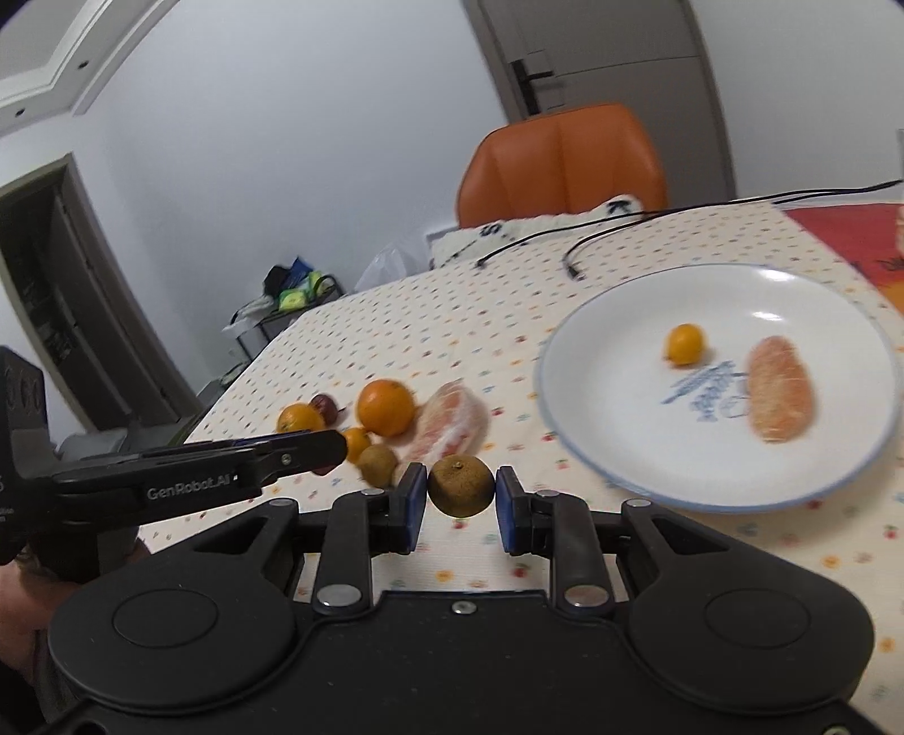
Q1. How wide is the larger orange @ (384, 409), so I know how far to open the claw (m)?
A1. Around 0.040 m

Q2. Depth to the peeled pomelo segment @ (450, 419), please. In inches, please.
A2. Around 10.0 in

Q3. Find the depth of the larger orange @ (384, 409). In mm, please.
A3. Around 272 mm

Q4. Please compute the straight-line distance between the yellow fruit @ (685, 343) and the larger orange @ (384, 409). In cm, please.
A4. Around 19.5 cm

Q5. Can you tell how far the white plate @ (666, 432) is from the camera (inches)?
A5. Around 8.0 in

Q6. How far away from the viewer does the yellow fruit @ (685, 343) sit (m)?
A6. Around 0.228 m

